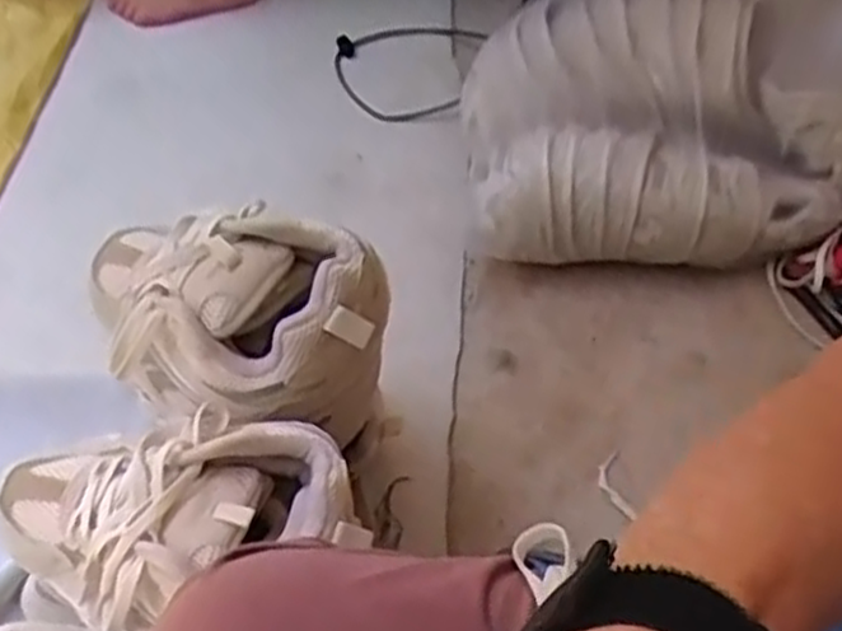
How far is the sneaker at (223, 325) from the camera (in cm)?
58.3
